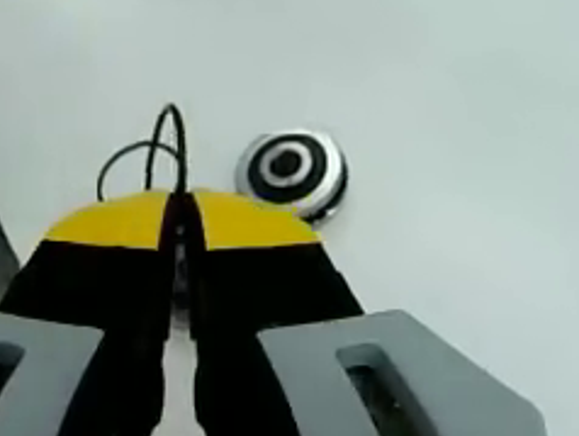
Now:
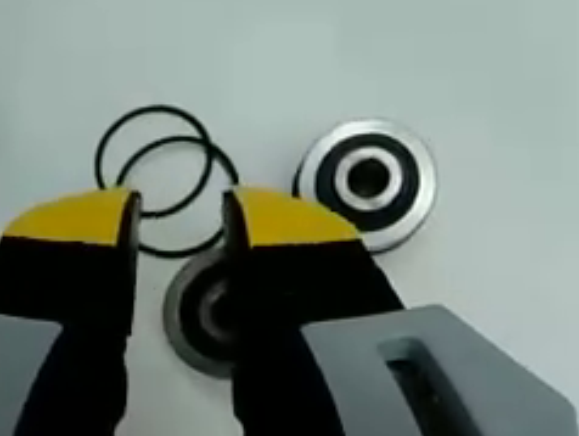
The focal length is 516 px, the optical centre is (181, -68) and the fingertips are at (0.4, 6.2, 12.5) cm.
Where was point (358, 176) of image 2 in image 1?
[279, 162]
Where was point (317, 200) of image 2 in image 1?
[253, 191]
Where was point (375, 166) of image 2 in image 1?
[292, 155]
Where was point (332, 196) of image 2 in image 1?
[258, 180]
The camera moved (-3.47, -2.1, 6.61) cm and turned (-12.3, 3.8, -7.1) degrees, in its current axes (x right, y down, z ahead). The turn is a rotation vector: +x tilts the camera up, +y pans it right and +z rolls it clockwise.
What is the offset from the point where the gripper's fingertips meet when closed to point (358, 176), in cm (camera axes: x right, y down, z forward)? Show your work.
In image 1: (279, 162)
Lens distortion: too large to triangulate
Depth: about 13.4 cm
Right of the camera: about 5.2 cm
Down from the camera: about 7.2 cm
From the fingertips = (right, down, depth) - fingertips = (5.2, 7.2, 13.4) - (0.4, 6.2, 12.5) = (4.8, 1.0, 0.9) cm
Between the fingers? maybe
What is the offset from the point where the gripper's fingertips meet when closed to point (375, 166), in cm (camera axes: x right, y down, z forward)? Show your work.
In image 1: (292, 155)
Lens distortion: too large to triangulate
Depth: about 13.5 cm
Right of the camera: about 5.8 cm
Down from the camera: about 7.0 cm
From the fingertips = (right, down, depth) - fingertips = (5.8, 7.0, 13.5) - (0.4, 6.2, 12.5) = (5.4, 0.8, 1.0) cm
Between the fingers? no
